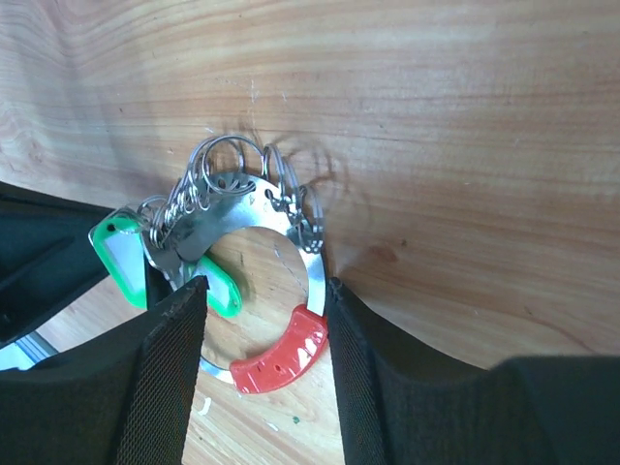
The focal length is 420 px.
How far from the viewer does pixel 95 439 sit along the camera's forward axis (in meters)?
0.060

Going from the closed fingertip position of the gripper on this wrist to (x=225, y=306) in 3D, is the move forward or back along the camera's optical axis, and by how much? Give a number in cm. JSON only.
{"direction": "forward", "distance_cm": 4.2}

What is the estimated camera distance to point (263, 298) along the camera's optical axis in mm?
182

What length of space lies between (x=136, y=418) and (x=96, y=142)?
0.191 metres

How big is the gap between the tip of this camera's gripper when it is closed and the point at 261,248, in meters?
0.024

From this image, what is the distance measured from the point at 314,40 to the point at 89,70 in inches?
5.45

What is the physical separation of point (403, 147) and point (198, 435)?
277 millimetres

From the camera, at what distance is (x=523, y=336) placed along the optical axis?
115 millimetres

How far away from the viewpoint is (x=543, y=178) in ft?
0.318

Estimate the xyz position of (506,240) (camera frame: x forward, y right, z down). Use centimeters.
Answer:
(10.8, 4.9, 0.2)

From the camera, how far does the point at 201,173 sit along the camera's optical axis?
0.165m

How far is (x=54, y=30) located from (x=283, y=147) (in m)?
0.157

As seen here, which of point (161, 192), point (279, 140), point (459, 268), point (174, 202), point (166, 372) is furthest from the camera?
point (161, 192)

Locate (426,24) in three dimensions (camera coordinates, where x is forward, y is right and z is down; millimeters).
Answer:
(99, 27, -49)

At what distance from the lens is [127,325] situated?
92 millimetres

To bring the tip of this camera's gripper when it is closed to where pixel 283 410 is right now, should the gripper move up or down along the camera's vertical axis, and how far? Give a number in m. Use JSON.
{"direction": "down", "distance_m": 0.071}

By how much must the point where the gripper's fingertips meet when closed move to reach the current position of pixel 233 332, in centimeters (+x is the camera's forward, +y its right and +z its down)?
(6.0, -2.3, 3.2)

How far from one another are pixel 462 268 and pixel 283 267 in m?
0.071

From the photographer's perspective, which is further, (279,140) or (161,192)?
(161,192)

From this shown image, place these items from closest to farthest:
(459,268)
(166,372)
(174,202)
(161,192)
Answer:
(166,372) < (459,268) < (174,202) < (161,192)

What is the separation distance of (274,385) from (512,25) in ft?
0.527

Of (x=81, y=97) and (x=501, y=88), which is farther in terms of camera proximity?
(x=81, y=97)

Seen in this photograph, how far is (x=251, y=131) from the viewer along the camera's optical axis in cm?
14.7

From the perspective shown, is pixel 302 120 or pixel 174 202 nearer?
pixel 302 120

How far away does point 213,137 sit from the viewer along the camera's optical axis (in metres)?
0.160

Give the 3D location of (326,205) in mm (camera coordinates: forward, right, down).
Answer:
(139, 5, -9)

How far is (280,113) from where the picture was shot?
135mm
